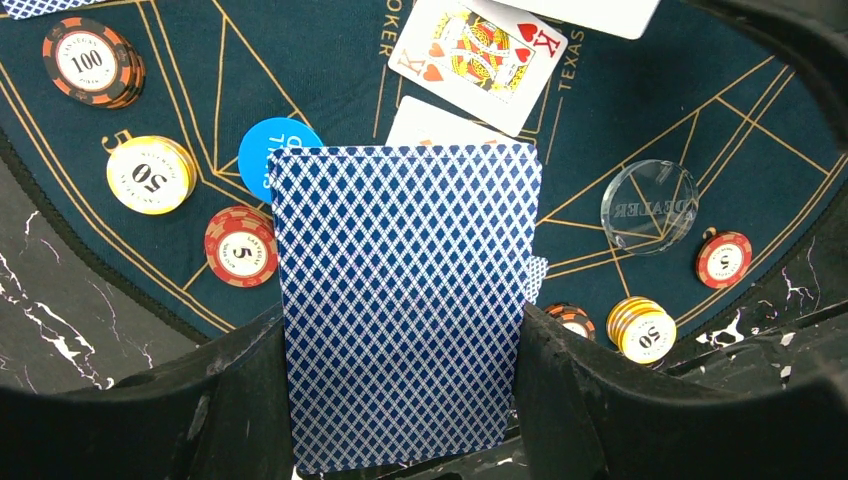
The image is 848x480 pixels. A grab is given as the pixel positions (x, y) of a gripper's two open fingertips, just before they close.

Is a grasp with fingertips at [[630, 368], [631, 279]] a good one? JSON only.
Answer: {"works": true}

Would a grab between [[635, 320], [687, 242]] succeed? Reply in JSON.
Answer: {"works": false, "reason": "finger_hits_object"}

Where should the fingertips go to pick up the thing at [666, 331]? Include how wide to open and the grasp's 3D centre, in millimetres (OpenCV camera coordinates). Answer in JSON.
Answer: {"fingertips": [[616, 353], [658, 286]], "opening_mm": 57, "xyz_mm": [158, 55, 308]}

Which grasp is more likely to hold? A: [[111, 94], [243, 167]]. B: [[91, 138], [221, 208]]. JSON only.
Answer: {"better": "B", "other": "slips"}

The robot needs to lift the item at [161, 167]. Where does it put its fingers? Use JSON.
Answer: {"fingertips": [[131, 118], [186, 224]]}

